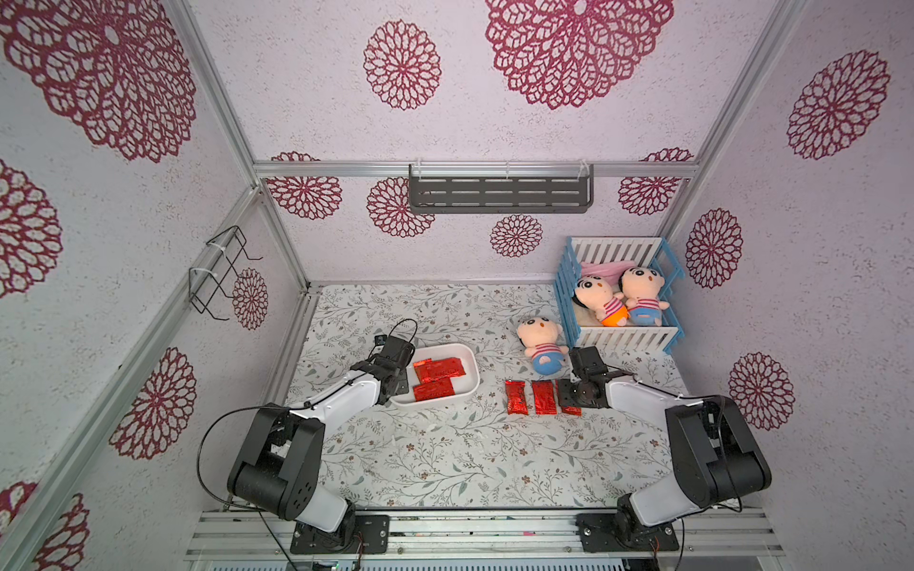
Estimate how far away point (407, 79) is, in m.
0.81
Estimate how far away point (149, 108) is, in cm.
64.7
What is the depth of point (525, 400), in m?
0.95
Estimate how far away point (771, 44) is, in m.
0.74
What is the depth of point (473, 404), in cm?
94.9
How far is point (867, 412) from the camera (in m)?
0.59
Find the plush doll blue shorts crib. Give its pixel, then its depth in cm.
(641, 286), 102.0 cm
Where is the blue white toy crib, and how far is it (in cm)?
(649, 251), 110.4 cm
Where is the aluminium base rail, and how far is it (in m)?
(223, 535), 0.765 m
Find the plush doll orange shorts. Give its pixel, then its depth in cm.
(596, 294), 103.0 cm
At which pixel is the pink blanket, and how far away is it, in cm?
(611, 272), 111.7 cm
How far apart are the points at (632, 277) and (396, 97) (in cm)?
78.6
